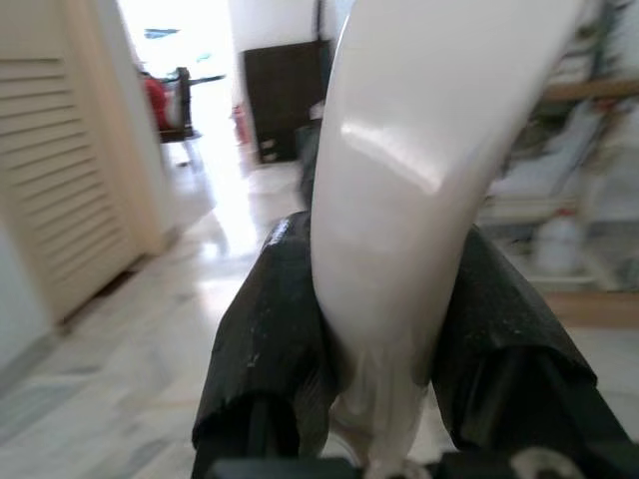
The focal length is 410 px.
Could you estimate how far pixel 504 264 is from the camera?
66 millimetres

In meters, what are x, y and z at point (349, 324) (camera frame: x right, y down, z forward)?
(0.004, 0.014, 0.059)

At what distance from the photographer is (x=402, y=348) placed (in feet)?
0.201

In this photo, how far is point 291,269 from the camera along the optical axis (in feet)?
0.206

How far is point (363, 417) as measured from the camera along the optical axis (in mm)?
70

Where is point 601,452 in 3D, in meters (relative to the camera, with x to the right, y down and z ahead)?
(0.038, 0.030, 0.054)

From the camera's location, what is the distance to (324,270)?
58mm

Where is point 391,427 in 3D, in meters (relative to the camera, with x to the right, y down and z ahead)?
(0.013, 0.036, 0.074)

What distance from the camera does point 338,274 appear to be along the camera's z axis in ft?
0.186

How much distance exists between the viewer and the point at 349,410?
69mm

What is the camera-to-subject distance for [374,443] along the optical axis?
0.076 m

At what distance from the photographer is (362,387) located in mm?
65
